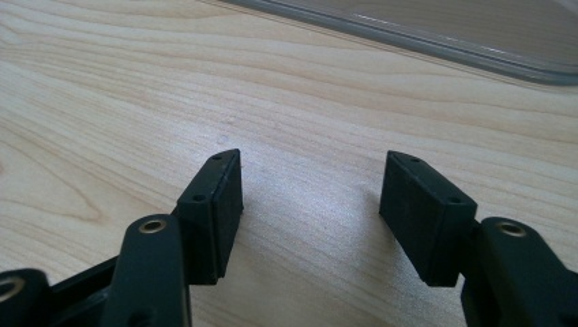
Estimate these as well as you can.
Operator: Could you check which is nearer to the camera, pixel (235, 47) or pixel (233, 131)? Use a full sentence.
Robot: In this photo, of pixel (235, 47) and pixel (233, 131), the one closer to the camera is pixel (233, 131).
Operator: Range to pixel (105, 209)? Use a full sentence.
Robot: Measured from the camera, pixel (105, 209) is 11.2 centimeters away.
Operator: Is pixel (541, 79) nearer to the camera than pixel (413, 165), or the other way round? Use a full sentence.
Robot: When pixel (413, 165) and pixel (541, 79) are compared by distance to the camera, the closer is pixel (413, 165).
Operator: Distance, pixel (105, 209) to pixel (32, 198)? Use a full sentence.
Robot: The 3D distance between pixel (105, 209) and pixel (32, 198) comes to 3.0 centimeters.
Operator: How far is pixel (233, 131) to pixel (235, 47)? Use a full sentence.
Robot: The estimated distance from pixel (235, 47) to pixel (233, 131) is 5.4 centimeters.
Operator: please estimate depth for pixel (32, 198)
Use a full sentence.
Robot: From the lens, pixel (32, 198) is about 11.4 centimeters away.
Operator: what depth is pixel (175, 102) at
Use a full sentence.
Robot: From where the picture was taken, pixel (175, 102) is about 13.8 centimeters away.
